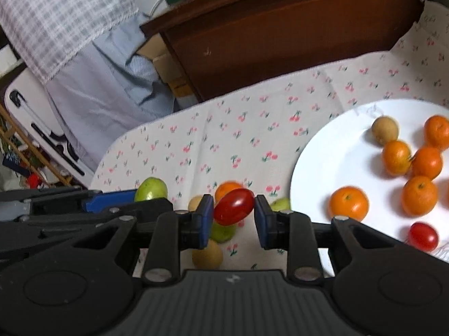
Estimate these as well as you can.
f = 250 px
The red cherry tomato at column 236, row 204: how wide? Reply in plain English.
The red cherry tomato at column 236, row 204: about 1.8cm.
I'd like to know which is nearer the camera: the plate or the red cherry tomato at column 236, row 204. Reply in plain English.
I'd say the red cherry tomato.
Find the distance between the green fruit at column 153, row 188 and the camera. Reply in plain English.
Roughly 18.7cm.
